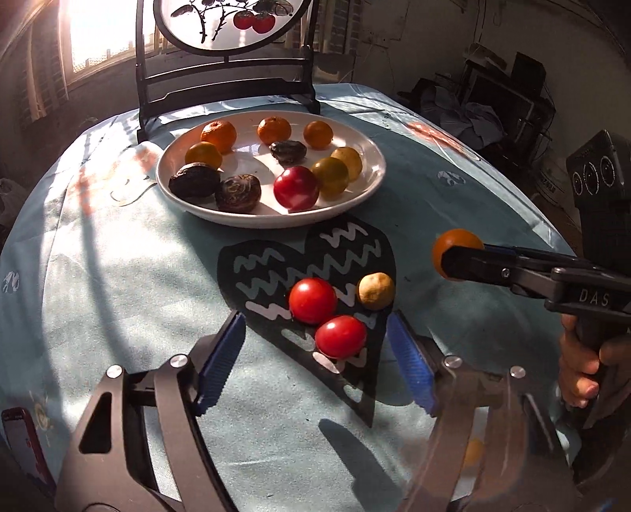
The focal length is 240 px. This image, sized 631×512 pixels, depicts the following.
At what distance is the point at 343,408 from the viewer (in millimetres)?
124

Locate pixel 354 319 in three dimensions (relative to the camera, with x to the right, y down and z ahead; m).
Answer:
(0.023, 0.042, 0.141)

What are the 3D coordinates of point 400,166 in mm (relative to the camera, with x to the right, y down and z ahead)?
(119, -118, 313)

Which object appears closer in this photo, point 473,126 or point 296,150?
point 296,150

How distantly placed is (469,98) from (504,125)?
1.049 ft

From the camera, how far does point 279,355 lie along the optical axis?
0.144m

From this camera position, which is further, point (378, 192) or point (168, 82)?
point (168, 82)

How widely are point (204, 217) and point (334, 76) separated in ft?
3.949

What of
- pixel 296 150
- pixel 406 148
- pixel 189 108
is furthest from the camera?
pixel 189 108

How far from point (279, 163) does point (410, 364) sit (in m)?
0.256

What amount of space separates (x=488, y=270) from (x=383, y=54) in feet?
4.569

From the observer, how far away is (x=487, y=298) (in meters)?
0.184

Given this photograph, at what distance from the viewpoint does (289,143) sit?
0.266m

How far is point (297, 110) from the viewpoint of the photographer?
0.442 m

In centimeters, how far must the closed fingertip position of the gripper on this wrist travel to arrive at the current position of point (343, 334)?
2.2

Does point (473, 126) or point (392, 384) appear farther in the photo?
point (473, 126)

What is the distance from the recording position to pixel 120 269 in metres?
0.158

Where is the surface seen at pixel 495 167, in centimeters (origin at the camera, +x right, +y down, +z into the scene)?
(76.1, -35.1, 77.5)

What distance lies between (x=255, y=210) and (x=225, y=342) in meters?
0.145

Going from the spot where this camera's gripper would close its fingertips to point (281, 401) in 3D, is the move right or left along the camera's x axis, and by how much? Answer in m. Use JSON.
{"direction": "left", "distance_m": 0.020}

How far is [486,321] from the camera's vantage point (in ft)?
0.557

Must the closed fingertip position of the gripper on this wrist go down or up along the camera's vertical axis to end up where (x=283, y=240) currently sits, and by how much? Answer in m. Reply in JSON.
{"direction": "up", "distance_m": 0.043}

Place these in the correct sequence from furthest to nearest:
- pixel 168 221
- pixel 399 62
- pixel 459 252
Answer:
pixel 399 62, pixel 168 221, pixel 459 252

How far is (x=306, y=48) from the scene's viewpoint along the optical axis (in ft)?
1.263

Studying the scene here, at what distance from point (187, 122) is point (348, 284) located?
417mm

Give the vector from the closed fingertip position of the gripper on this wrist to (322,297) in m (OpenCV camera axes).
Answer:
(0.005, -0.005, 0.017)

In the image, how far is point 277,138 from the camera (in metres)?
0.294
